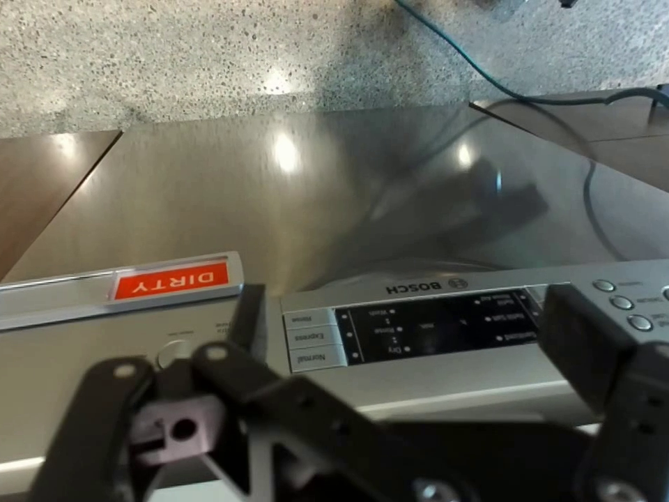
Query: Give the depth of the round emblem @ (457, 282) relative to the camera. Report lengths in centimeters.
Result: 32.6 centimeters
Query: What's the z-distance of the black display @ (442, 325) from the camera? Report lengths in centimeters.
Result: 29.3 centimeters
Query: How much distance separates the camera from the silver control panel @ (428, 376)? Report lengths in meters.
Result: 0.262 meters
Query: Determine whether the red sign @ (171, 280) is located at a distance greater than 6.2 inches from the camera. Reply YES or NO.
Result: YES
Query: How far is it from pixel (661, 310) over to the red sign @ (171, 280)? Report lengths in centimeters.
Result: 30.6 centimeters
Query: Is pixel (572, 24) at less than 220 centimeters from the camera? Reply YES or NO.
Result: YES
